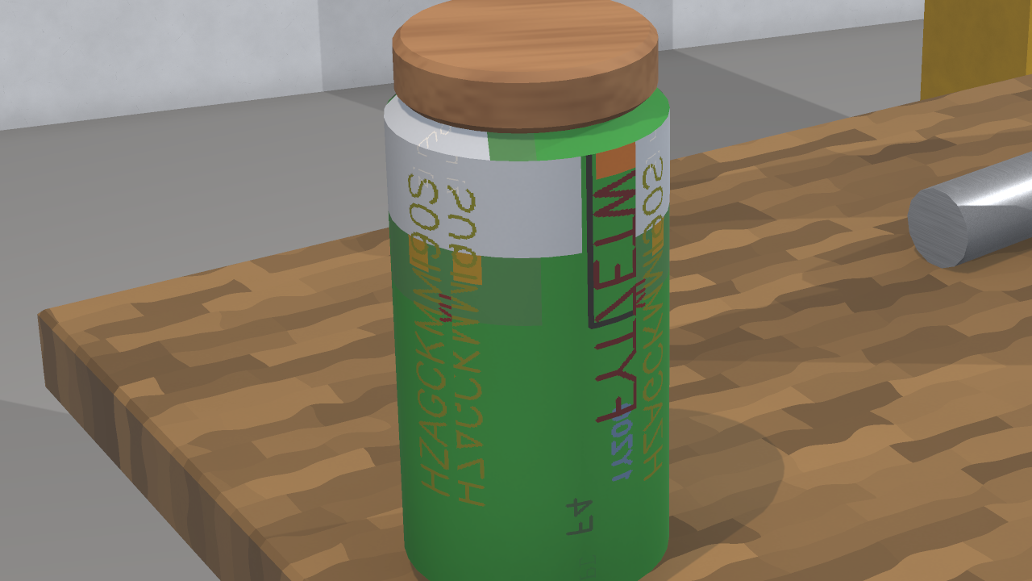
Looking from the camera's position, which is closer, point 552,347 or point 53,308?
point 552,347

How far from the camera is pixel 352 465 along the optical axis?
0.713 m

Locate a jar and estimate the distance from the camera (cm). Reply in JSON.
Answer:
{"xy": [530, 290], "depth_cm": 59.6}

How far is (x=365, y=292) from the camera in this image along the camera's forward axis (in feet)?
2.687

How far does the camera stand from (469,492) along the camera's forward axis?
623 mm

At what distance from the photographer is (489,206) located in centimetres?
58.8

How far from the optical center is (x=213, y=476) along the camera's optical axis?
709mm

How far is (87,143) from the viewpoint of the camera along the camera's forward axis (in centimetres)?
308.2

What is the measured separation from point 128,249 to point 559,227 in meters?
2.237

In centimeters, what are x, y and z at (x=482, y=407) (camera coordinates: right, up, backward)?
(-0.8, -2.8, -61.1)

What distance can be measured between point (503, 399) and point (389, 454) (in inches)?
4.59

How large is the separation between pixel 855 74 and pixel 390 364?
253.1 cm

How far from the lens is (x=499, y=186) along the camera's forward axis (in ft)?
1.921

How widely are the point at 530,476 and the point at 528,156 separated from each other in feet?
0.272

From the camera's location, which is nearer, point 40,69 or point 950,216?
point 950,216

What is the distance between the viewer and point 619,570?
0.635m

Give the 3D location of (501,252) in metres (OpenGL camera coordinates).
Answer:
(-0.003, 0.009, -0.592)

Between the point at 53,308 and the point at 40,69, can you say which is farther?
the point at 40,69
